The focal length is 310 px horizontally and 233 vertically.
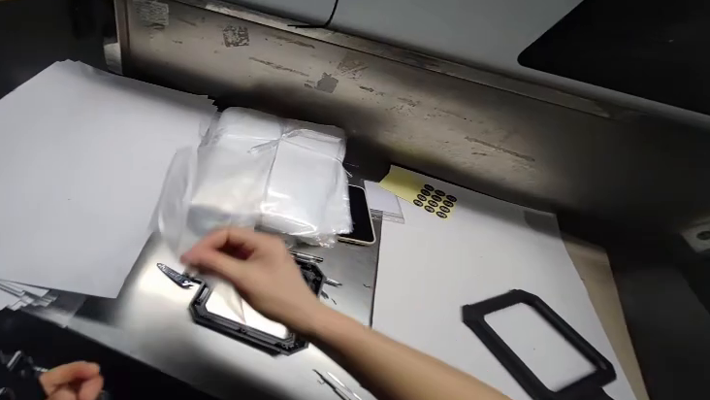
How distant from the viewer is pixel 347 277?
1.540 feet

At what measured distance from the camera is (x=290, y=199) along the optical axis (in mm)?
419

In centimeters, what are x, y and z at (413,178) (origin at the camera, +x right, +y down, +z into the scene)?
(10.1, -5.7, 70.3)

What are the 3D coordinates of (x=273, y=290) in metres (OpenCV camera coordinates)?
(-0.049, 0.076, 0.196)

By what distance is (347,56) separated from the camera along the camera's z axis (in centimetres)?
50.7

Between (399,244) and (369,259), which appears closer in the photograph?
(369,259)

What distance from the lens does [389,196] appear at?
63.6 cm

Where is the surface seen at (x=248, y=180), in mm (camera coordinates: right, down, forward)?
(-137, -36, 410)

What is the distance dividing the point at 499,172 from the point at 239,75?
1.715 ft

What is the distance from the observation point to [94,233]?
27.5 centimetres

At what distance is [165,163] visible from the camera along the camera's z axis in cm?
39.8

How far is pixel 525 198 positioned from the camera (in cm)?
76.5

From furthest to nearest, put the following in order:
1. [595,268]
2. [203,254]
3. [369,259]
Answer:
[595,268]
[369,259]
[203,254]

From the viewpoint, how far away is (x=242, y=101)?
57.7 cm

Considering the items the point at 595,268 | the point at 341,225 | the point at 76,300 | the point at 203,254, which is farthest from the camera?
the point at 595,268

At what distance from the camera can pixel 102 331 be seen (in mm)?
267

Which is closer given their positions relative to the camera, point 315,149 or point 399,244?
point 315,149

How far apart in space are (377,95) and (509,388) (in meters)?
0.54

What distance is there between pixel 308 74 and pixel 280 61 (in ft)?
0.19

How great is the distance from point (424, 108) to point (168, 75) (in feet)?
1.58

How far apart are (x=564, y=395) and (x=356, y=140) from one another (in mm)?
523

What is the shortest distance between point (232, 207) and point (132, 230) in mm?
131

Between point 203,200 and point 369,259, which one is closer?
point 203,200
